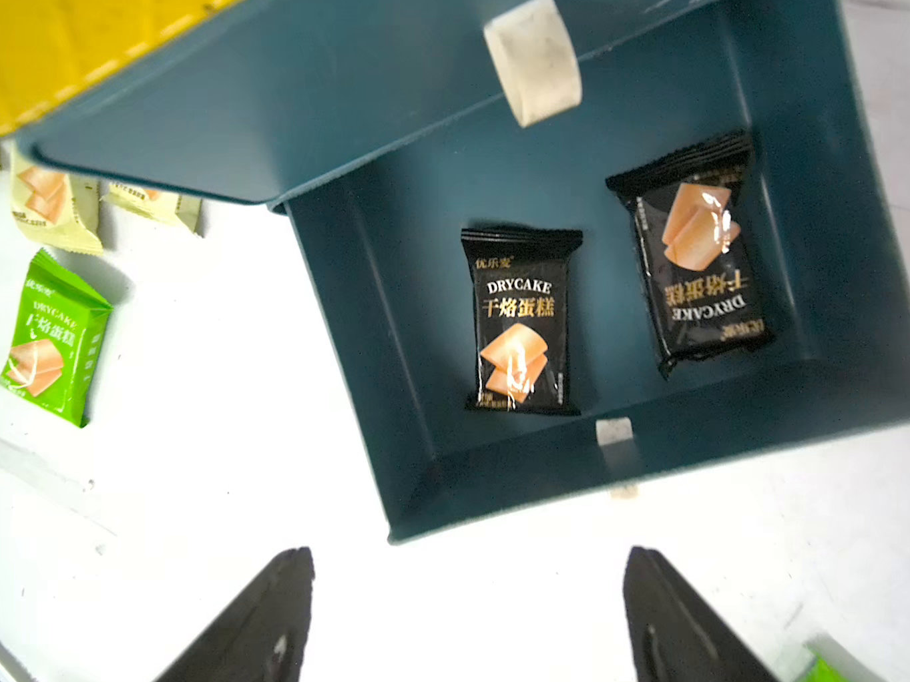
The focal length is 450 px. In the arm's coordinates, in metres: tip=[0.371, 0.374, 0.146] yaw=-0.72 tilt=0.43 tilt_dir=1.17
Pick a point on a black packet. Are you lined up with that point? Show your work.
Black packet: pixel (518, 261)
Spot straight below the gripper: (512, 414)
Gap right in the image: about 0.002 m
Gap up in the image: about 0.069 m
Image right, in the arm's axes = (cos(yaw), sin(yaw)) = (cos(-0.72), sin(-0.72)) = (0.752, -0.659)
Image up, in the arm's axes = (-sin(yaw), cos(yaw)) = (0.659, 0.752)
Move = gap right * image right + gap up * image up = 0.002 * (0.752, -0.659) + 0.069 * (0.659, 0.752) = (0.047, 0.051) m
Target = tip + move = (0.371, 0.374) + (0.047, 0.051) = (0.418, 0.425) m
Length of the move = sqrt(0.047^2 + 0.051^2) = 0.069 m
Lined up (within 0.02 m)? 0.069 >= 0.02, so no
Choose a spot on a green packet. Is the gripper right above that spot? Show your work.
Green packet: pixel (65, 313)
Spot straight below the gripper: (512, 414)
Gap right in the image: about -0.243 m
Gap up in the image: about 0.042 m
Image right, in the arm's axes = (cos(yaw), sin(yaw)) = (cos(-0.72), sin(-0.72)) = (0.752, -0.659)
Image up, in the arm's axes = (-sin(yaw), cos(yaw)) = (0.659, 0.752)
Move = gap right * image right + gap up * image up = -0.243 * (0.752, -0.659) + 0.042 * (0.659, 0.752) = (-0.155, 0.192) m
Target = tip + move = (0.371, 0.374) + (-0.155, 0.192) = (0.216, 0.566) m
Length of the move = sqrt((-0.155)^2 + 0.192^2) = 0.247 m
Lined up (within 0.02 m)? 0.247 >= 0.02, so no
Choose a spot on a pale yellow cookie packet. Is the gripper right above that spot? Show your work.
Pale yellow cookie packet: pixel (171, 208)
Spot straight below the gripper: (512, 414)
Gap right in the image: about -0.172 m
Gap up in the image: about 0.093 m
Image right, in the arm's axes = (cos(yaw), sin(yaw)) = (cos(-0.72), sin(-0.72)) = (0.752, -0.659)
Image up, in the arm's axes = (-sin(yaw), cos(yaw)) = (0.659, 0.752)
Move = gap right * image right + gap up * image up = -0.172 * (0.752, -0.659) + 0.093 * (0.659, 0.752) = (-0.068, 0.183) m
Target = tip + move = (0.371, 0.374) + (-0.068, 0.183) = (0.303, 0.557) m
Length of the move = sqrt((-0.068)^2 + 0.183^2) = 0.195 m
Lined up (within 0.02 m)? 0.195 >= 0.02, so no
